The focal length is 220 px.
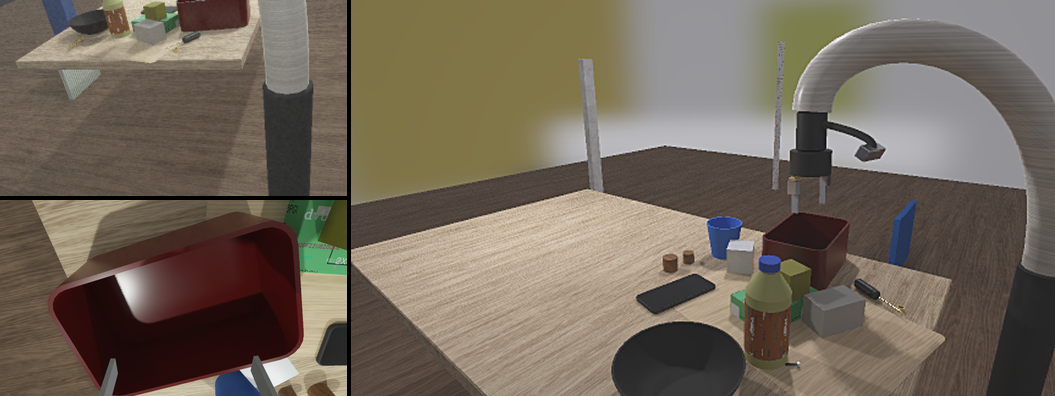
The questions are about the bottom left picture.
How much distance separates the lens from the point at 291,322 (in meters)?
0.208

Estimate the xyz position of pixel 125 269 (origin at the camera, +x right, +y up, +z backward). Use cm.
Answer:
(-3.6, 2.2, -16.9)

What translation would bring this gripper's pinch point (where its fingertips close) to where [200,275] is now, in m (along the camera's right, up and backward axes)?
(0.024, 0.072, -0.111)

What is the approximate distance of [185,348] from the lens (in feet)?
0.861

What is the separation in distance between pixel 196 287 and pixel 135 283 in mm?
74

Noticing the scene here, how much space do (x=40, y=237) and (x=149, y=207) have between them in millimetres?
875

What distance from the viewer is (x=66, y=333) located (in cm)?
19.2

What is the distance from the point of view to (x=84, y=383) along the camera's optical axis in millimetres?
1275

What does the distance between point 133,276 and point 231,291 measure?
12.0cm

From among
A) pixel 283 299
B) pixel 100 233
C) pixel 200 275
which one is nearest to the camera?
pixel 283 299

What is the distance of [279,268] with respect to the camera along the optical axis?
0.201 metres

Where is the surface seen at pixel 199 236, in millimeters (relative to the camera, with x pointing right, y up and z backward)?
(21, 50, -179)

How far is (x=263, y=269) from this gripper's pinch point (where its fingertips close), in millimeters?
152

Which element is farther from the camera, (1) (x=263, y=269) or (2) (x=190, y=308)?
(2) (x=190, y=308)

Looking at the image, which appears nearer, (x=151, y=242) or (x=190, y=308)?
(x=151, y=242)

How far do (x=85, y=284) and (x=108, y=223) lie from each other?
2.86 inches

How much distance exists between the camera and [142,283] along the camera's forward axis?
266 mm

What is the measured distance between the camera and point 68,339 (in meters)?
0.195

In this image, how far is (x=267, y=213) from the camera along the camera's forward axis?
0.784 ft

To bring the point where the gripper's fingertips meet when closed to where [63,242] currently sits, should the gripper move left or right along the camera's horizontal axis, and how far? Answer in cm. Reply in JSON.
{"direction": "left", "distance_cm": 13.0}

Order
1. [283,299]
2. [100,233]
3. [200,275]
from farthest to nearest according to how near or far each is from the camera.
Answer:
[200,275] → [100,233] → [283,299]

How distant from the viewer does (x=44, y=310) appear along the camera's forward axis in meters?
1.064

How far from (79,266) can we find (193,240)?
15.3cm

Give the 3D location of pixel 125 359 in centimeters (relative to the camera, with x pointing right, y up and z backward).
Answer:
(-6.0, -7.7, -27.4)

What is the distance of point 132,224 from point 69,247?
0.077 meters
